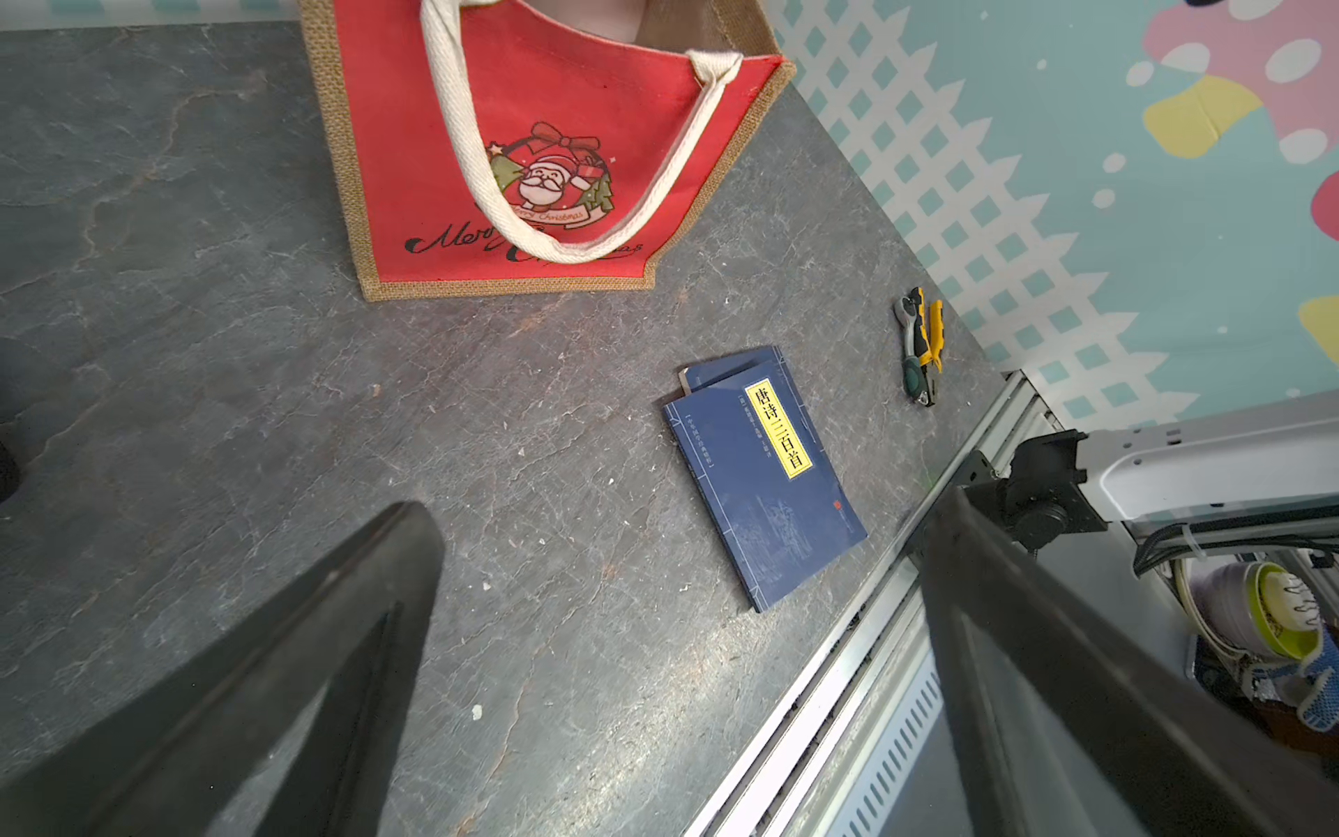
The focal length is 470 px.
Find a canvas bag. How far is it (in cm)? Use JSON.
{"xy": [537, 149], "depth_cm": 26.4}
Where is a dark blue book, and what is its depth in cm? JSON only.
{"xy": [774, 495], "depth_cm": 42.6}
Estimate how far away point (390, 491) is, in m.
0.314
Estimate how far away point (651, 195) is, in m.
0.283
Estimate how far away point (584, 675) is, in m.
0.328
